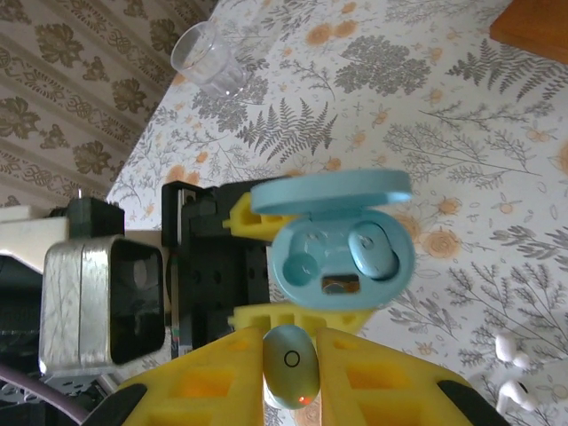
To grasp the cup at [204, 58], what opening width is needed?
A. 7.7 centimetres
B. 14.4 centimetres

A

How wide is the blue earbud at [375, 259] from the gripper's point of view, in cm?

1.5 centimetres

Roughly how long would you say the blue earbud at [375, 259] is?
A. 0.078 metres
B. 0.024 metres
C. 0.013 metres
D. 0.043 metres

B

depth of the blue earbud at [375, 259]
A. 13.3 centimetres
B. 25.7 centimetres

A

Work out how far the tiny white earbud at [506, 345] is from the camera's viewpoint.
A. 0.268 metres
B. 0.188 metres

A

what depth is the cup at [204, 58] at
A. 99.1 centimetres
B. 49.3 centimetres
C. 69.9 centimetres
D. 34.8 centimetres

B

